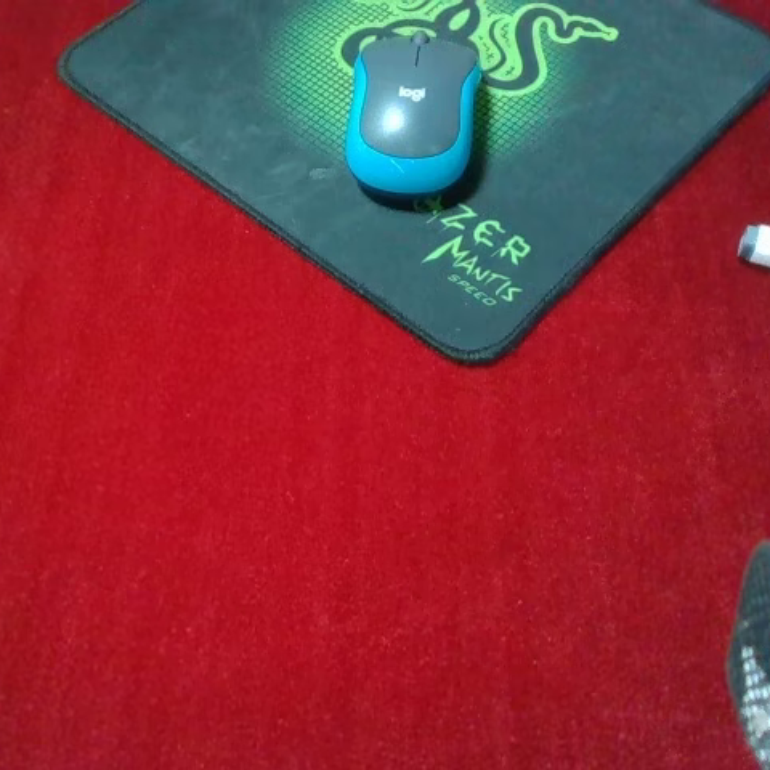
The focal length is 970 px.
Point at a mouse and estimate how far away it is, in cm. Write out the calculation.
Location: (414, 84)
Edges: (352, 107), (471, 121)
Apparent span = sqrt((471 - 352)**2 + (121 - 107)**2) = 120 px
Actual span ~ 5.2 cm
Distance from the camera = focal length * actual span / apparent span = 970 * 5.2 / 120 = 42.0 cm
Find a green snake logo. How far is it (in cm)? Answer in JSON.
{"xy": [507, 40], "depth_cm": 48.5}
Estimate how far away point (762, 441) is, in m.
0.376
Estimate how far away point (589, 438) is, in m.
0.379
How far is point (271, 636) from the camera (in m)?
0.345
